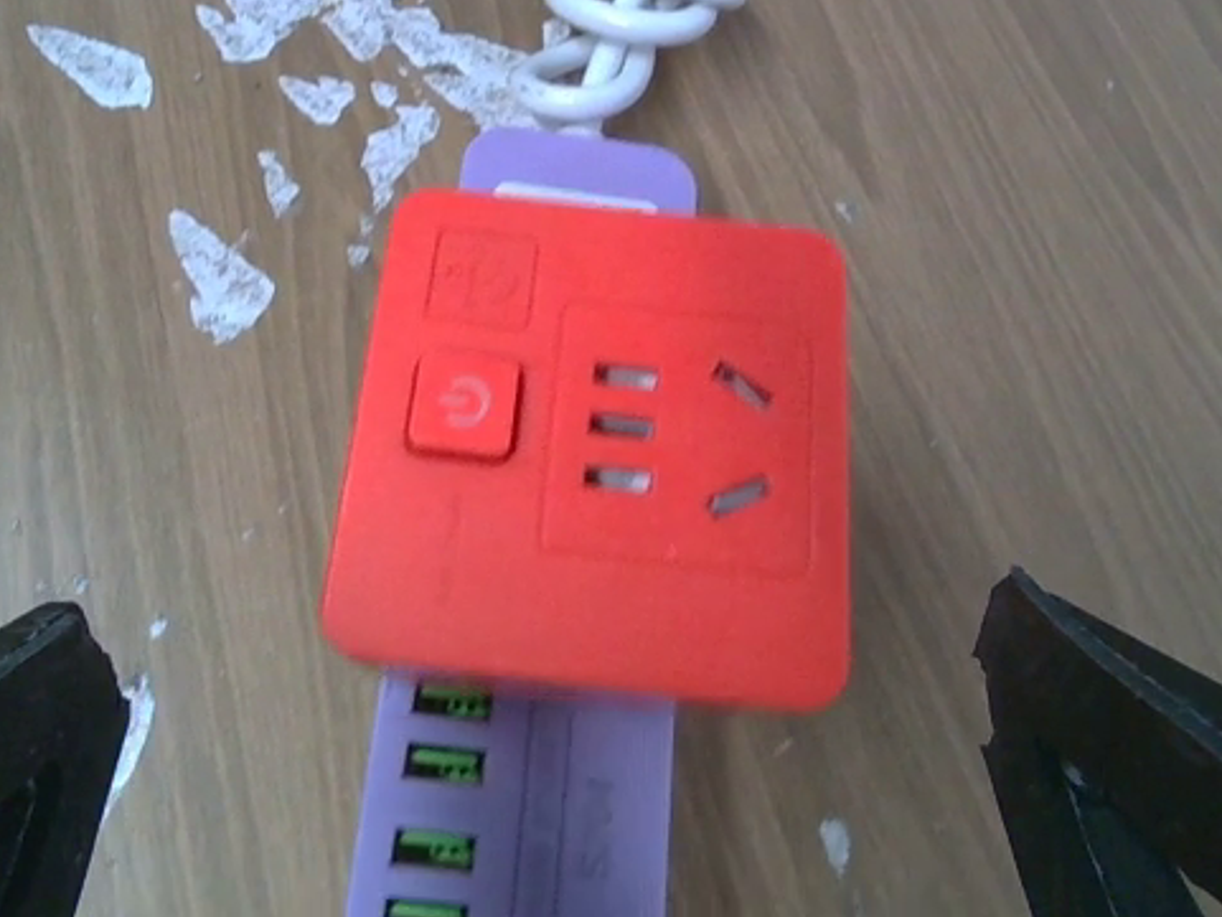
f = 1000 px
**Question:** Does the red square plastic socket block @ <595, 486> come in narrower than 8.8 cm? Yes or no?
**Answer:** Yes

**Question:** Please state how far the lilac plastic socket block @ <517, 803> has to travel left/right, up/down and forward/back, in directions relative to the camera, to get to the red square plastic socket block @ <595, 486>. [cm]
**Answer:** Right: 1.0 cm, up: 5.6 cm, back: 3.9 cm

